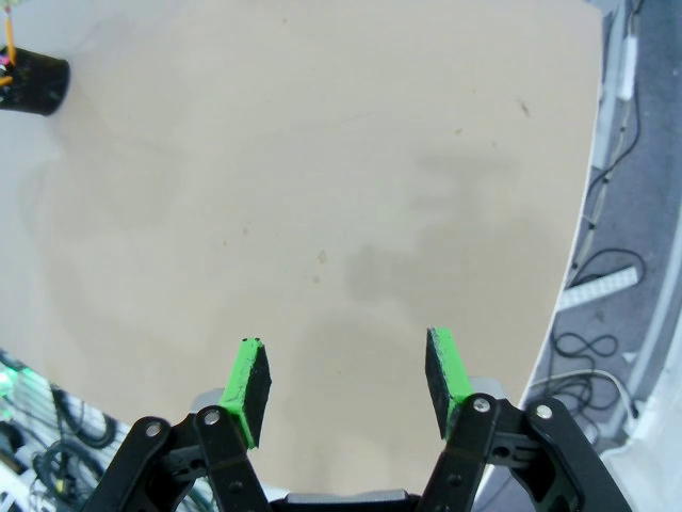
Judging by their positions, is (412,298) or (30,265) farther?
(30,265)

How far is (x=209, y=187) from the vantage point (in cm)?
35.6

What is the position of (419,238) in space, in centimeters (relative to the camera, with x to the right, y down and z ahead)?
(6.8, -2.4, 33.2)

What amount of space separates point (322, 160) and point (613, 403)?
5.033 feet

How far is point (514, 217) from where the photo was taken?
1.032ft

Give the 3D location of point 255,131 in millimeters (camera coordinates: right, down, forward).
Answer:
(-80, -125, 339)

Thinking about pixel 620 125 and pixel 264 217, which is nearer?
pixel 264 217

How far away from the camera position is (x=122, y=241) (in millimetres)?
384

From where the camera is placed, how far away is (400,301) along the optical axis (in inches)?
13.54

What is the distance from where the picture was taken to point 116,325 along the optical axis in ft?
1.329

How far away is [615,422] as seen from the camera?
3.946 ft

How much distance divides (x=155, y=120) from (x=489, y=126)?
33.0cm

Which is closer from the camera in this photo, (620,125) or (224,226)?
(224,226)

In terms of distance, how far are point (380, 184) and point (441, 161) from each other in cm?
5.7

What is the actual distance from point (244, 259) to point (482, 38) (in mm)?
304

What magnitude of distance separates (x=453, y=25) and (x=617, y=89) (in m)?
1.240

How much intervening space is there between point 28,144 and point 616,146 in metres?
1.585

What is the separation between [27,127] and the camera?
0.388 meters

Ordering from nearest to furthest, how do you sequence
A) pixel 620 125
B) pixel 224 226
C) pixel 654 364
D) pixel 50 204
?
pixel 224 226, pixel 50 204, pixel 620 125, pixel 654 364

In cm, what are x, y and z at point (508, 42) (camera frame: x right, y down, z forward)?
(15.2, -20.3, 28.6)

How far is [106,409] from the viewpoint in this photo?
0.436 m

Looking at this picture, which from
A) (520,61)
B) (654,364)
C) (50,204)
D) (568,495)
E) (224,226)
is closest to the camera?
(568,495)

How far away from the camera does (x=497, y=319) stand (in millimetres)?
332
